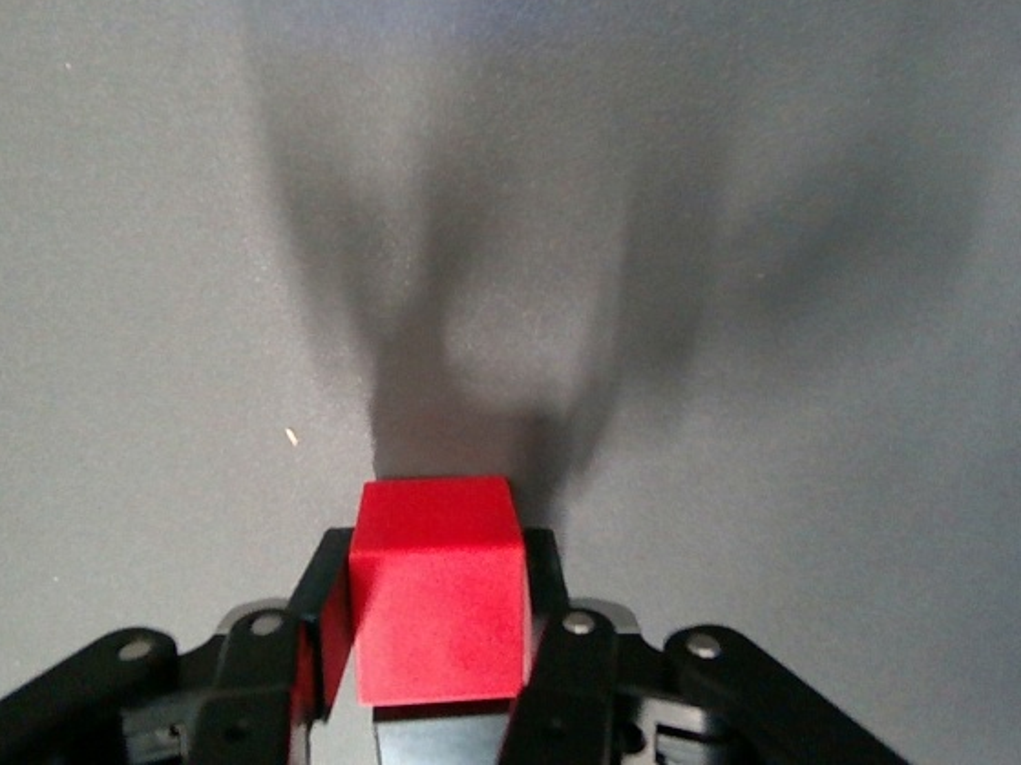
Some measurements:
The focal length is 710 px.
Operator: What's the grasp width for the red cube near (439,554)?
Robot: About 3.5 cm
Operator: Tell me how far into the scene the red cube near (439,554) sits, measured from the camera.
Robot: About 13.9 cm
